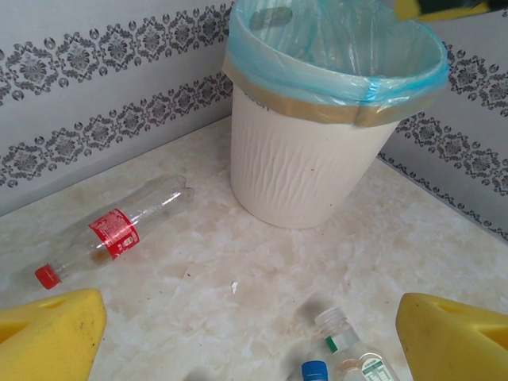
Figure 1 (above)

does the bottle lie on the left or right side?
left
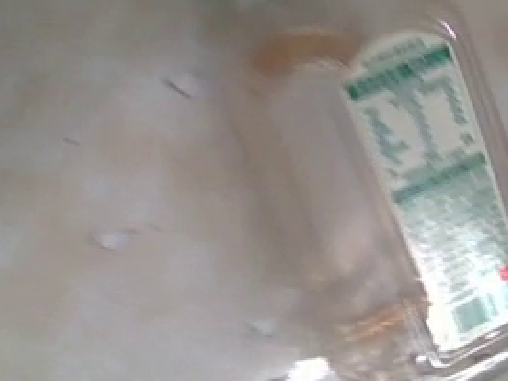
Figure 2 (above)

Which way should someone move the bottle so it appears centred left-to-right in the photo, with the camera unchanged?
left
